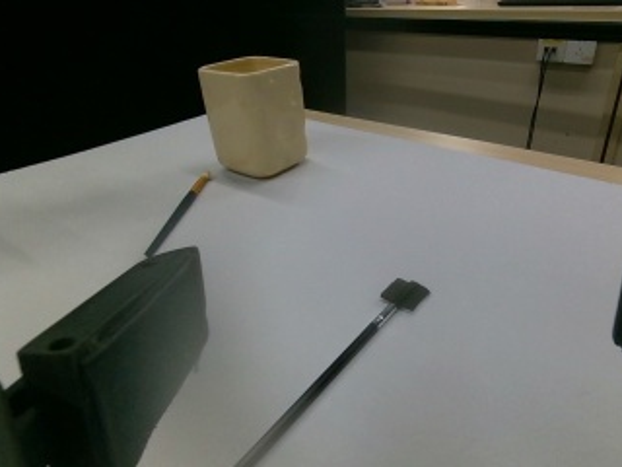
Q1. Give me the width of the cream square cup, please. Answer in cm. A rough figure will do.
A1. 10 cm.

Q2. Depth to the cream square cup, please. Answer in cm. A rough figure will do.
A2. 40 cm.

